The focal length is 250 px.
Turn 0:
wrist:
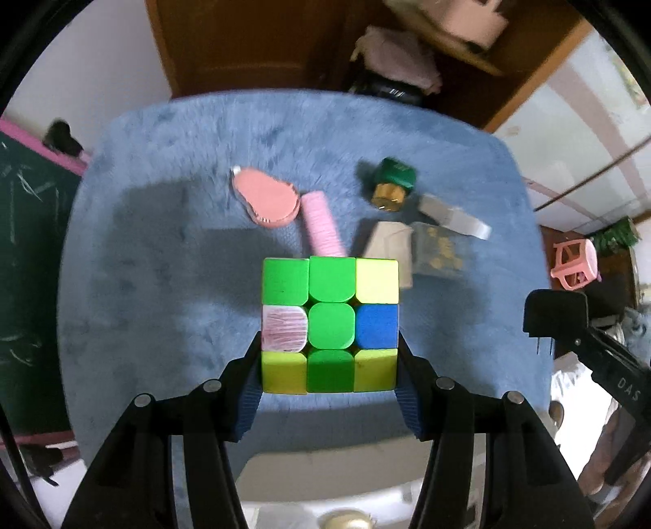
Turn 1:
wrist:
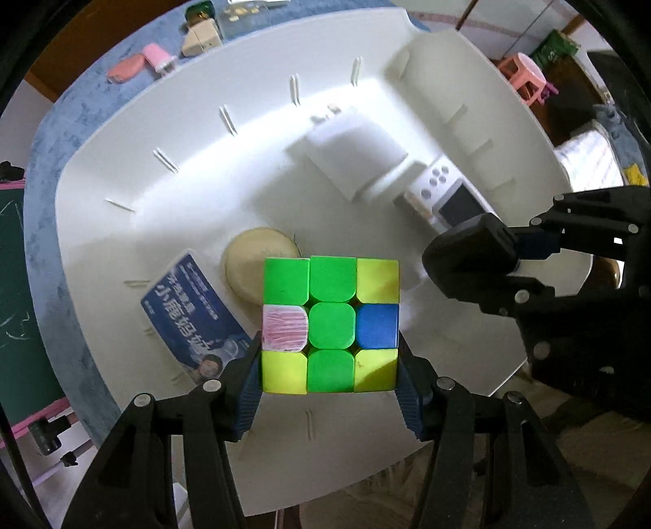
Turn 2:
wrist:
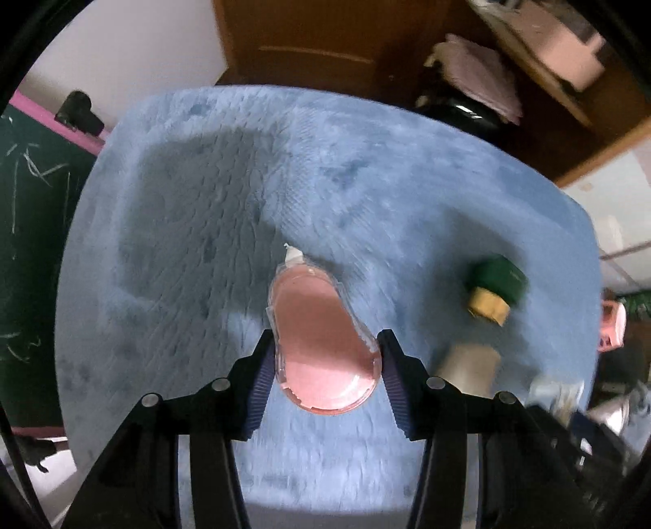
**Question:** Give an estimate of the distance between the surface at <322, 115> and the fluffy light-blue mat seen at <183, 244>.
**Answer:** The distance is about 0.151 meters.

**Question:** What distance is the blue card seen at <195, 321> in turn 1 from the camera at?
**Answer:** It's about 0.135 meters away.

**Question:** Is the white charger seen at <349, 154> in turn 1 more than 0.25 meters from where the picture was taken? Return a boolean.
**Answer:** false

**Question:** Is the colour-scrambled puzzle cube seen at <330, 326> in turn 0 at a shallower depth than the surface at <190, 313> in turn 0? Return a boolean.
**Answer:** true

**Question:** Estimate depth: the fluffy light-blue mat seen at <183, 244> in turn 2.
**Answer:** Roughly 0.157 meters.

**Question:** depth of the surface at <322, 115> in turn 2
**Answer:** 0.181 meters from the camera.

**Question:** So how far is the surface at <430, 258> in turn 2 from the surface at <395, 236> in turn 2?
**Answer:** Just about 0.031 meters.

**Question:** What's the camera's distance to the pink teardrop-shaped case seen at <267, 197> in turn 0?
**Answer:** Close to 0.208 meters.

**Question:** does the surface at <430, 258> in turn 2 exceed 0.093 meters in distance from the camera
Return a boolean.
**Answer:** true

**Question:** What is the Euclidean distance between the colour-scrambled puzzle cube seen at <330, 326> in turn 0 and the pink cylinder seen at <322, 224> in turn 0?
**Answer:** It's about 0.130 meters.

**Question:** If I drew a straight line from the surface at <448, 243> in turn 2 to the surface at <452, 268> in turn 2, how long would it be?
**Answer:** That's roughly 0.019 meters.

